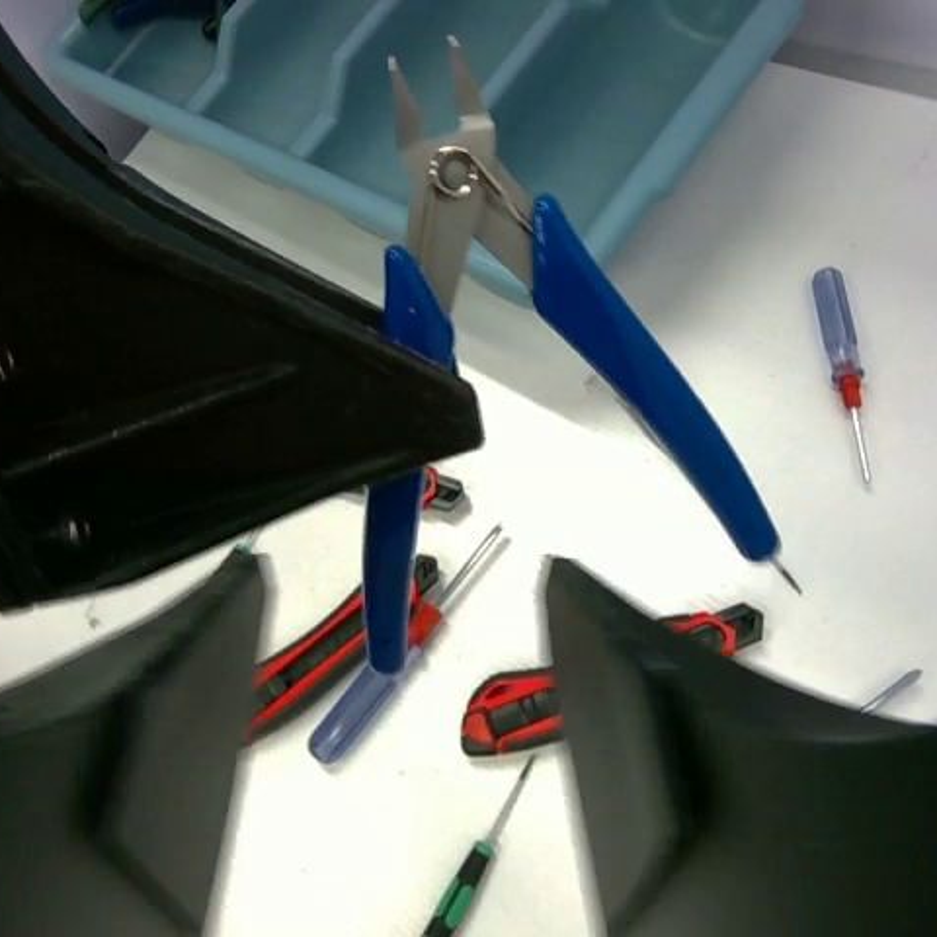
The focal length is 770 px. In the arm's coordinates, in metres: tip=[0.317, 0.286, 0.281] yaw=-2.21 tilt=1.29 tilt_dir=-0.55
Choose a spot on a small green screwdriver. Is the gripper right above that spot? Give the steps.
Small green screwdriver: pixel (461, 889)
Spot straight below the gripper: (401, 573)
Error right in the image: about -0.056 m (measured in the arm's xy plane; from this camera angle, the point appears right of the landing spot)
Error up in the image: about -0.078 m
Image right, in the arm's axes = (cos(yaw), sin(yaw)) = (cos(-2.21), sin(-2.21)) = (-0.597, -0.803)
Image up, in the arm's axes = (-sin(yaw), cos(yaw)) = (0.803, -0.597)
Move = error right * image right + error up * image up = -0.056 * (-0.597, -0.803) + (-0.078) * (0.803, -0.597) = (-0.029, 0.092) m
New position = tip + move = (0.317, 0.286) + (-0.029, 0.092) = (0.288, 0.378) m
Distance to move = sqrt((-0.029)^2 + 0.092^2) = 0.096 m
Lined up (within 0.02 m)? 0.096 >= 0.02, so no
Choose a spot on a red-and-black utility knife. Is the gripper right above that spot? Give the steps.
Red-and-black utility knife: pixel (514, 707)
Spot straight below the gripper: (401, 573)
Error right in the image: about -0.024 m (measured in the arm's xy plane; from this camera angle, the point appears right of the landing spot)
Error up in the image: about 0.004 m
Image right, in the arm's axes = (cos(yaw), sin(yaw)) = (cos(-2.21), sin(-2.21)) = (-0.597, -0.803)
Image up, in the arm's axes = (-sin(yaw), cos(yaw)) = (0.803, -0.597)
Move = error right * image right + error up * image up = -0.024 * (-0.597, -0.803) + 0.004 * (0.803, -0.597) = (0.018, 0.017) m
New position = tip + move = (0.317, 0.286) + (0.018, 0.017) = (0.335, 0.303) m
Distance to move = sqrt(0.018^2 + 0.017^2) = 0.025 m
Lined up (within 0.02 m)? 0.025 >= 0.02, so no
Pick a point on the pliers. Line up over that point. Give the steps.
Pliers: pixel (467, 200)
Spot straight below the gripper: (401, 573)
Error right in the image: about 0.025 m
Error up in the image: about 0.051 m
Image right, in the arm's axes = (cos(yaw), sin(yaw)) = (cos(-2.21), sin(-2.21)) = (-0.597, -0.803)
Image up, in the arm's axes = (-sin(yaw), cos(yaw)) = (0.803, -0.597)
Move = error right * image right + error up * image up = 0.025 * (-0.597, -0.803) + 0.051 * (0.803, -0.597) = (0.026, -0.051) m
New position = tip + move = (0.317, 0.286) + (0.026, -0.051) = (0.343, 0.235) m
Distance to move = sqrt(0.026^2 + (-0.051)^2) = 0.057 m
Lined up before moving (within 0.02 m)? 0.057 >= 0.02, so no
